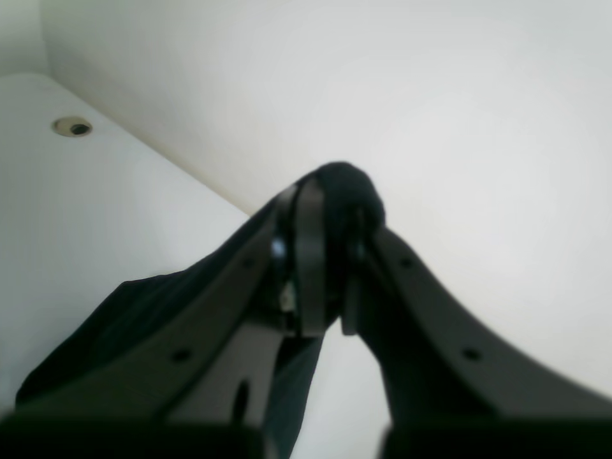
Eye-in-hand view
(1) is the camera less than 100 cm away from the surface at <104, 185>
Solution: yes
(2) How much greater is the camera distance to the surface at <183, 239> than to the surface at <475, 351>?
Solution: 59.6 cm
(3) Compute the depth of the surface at <533, 207> in camera coordinates.
Solution: 51.0 cm
(4) What is the distance between the surface at <582, 174> and the surface at <183, 239>, measured point to point?
Solution: 64.4 cm
